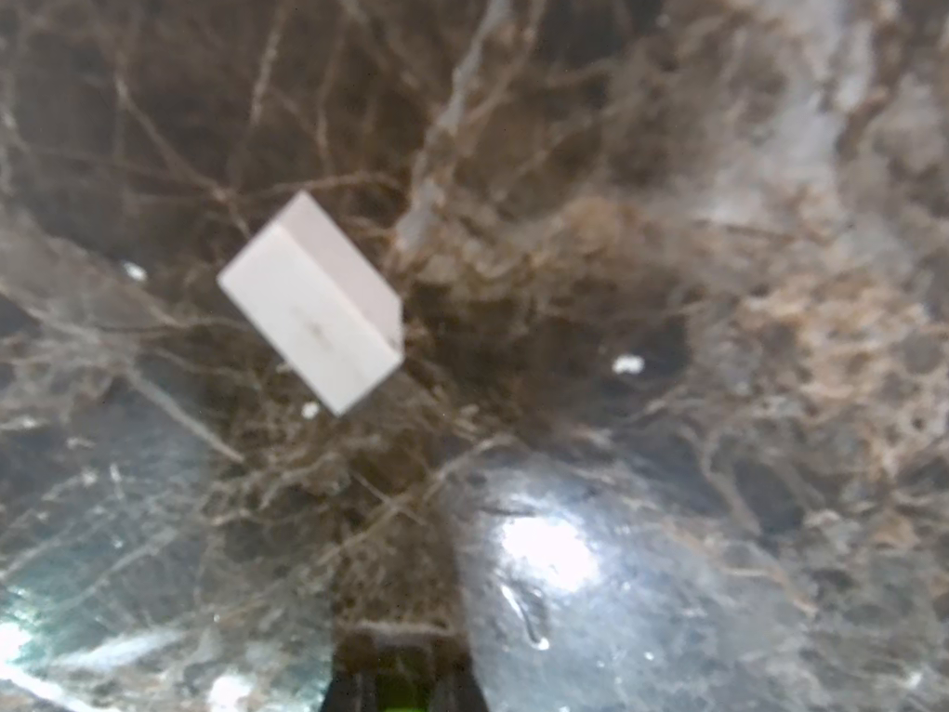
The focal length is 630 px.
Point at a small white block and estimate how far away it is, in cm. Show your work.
Position in the image: (305, 287)
Edges: (258, 233), (385, 377)
Size in pixels = sqrt((385 - 258)**2 + (377 - 233)**2) = 192 px
True size ~ 1.6 cm
Distance = focal length * true size / size in pixels = 630 * 1.6 / 192 = 5.2 cm
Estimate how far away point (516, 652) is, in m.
0.092
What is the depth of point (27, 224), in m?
0.069
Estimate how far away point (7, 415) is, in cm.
7.8
